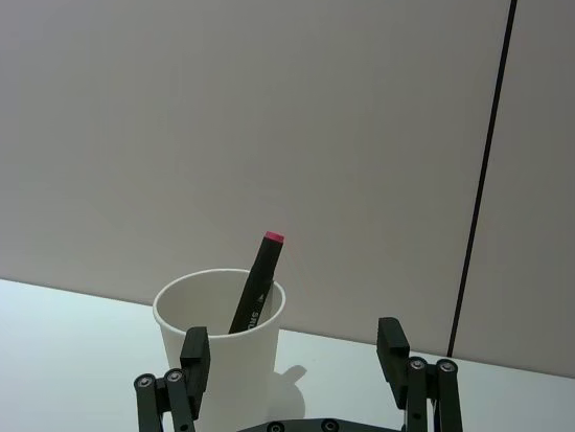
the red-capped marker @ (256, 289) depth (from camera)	29 centimetres.
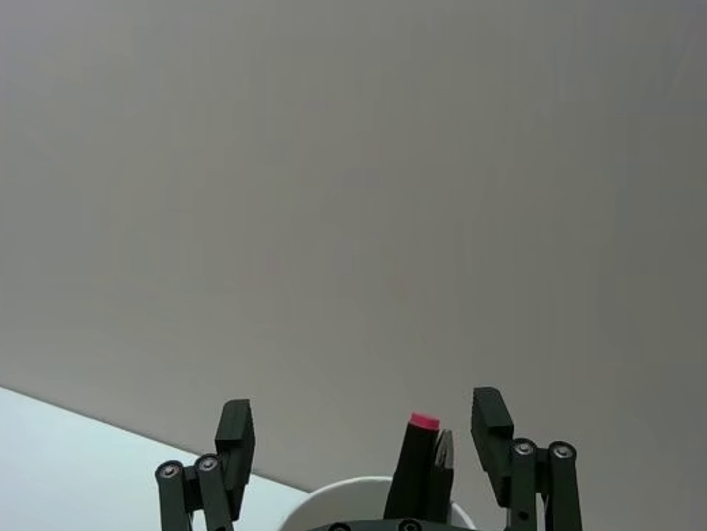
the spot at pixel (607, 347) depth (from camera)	28 centimetres.
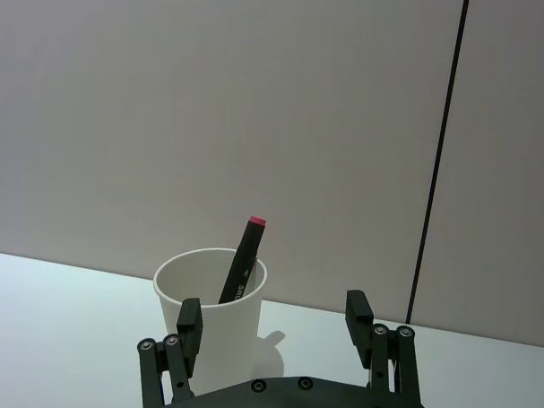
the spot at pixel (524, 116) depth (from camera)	30 centimetres.
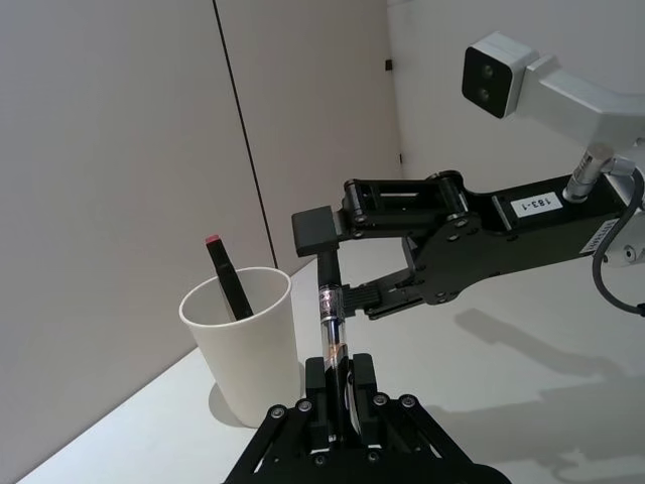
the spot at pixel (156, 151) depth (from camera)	39 centimetres.
